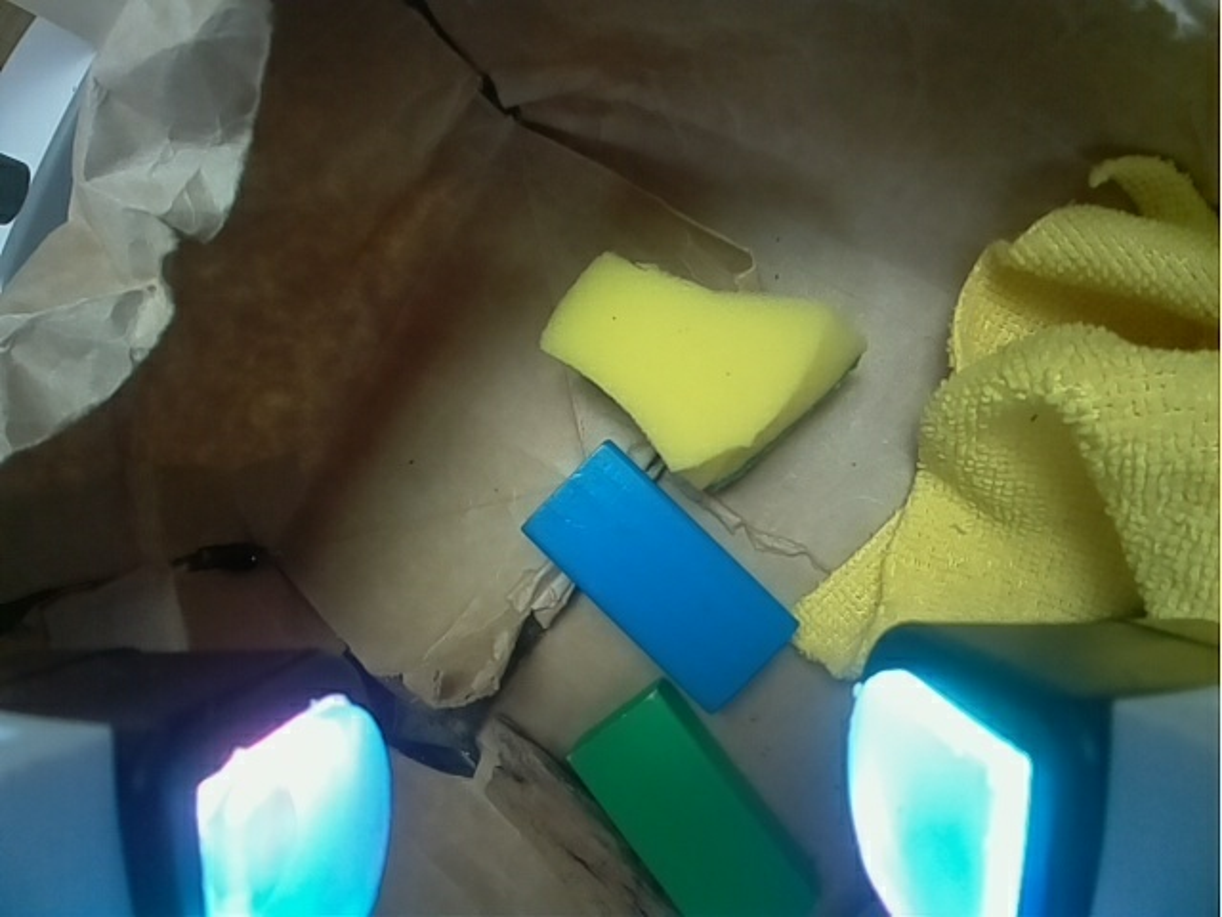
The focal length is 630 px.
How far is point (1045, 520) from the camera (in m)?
0.122
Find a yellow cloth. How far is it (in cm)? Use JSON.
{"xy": [1089, 461], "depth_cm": 10.0}
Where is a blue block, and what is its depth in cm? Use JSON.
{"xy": [659, 575], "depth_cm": 14.2}
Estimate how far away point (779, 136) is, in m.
0.142
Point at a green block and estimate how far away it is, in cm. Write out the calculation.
Location: (692, 805)
Endpoints: (643, 865), (749, 784)
Span in pixels = √((749 − 643)² + (865 − 784)²) = 133 px
True span ≈ 3.2 cm
Distance = focal length × true span ÷ span in pixels = 630 × 3.2 ÷ 133 = 15.2 cm
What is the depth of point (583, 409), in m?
0.168
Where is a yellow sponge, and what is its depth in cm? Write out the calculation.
Location: (697, 365)
Endpoints: (607, 252), (792, 426)
Span in pixels = √((792 − 607)² + (426 − 252)²) = 254 px
True span ≈ 5.4 cm
Distance = focal length × true span ÷ span in pixels = 630 × 5.4 ÷ 254 = 13.4 cm
